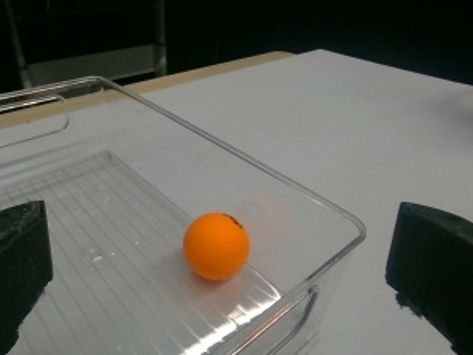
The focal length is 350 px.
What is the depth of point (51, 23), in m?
1.620
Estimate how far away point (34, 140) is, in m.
0.360
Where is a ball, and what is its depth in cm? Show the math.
Pixel: (215, 244)
Endpoints: (217, 212), (217, 282)
Apparent size = 282 − 212 = 70 px
Actual size ≈ 4.2 cm
Distance from the camera = focal length × actual size ÷ apparent size = 350 × 4.2 ÷ 70 = 21.0 cm
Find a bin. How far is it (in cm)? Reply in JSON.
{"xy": [233, 159], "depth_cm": 20.7}
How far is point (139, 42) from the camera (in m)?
1.968
